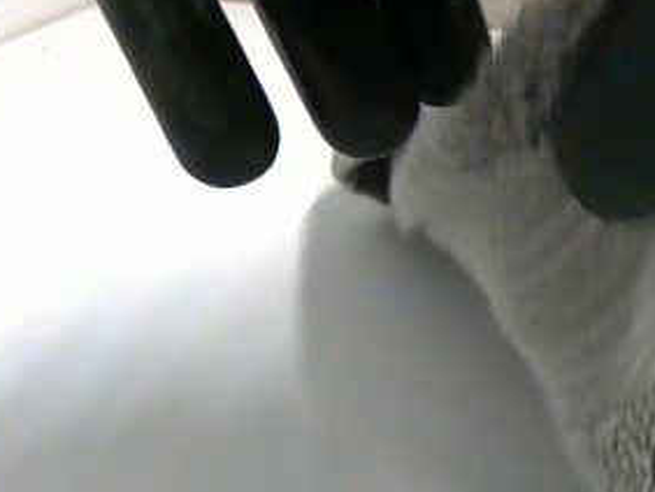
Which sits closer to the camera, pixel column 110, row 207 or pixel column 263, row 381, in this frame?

pixel column 263, row 381

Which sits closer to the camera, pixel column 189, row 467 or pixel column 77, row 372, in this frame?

pixel column 189, row 467

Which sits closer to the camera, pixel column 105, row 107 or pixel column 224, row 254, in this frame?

pixel column 224, row 254

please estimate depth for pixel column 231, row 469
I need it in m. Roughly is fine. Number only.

0.21

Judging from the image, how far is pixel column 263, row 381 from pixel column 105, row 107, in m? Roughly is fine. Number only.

0.23

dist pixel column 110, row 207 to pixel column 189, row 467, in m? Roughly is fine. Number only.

0.14

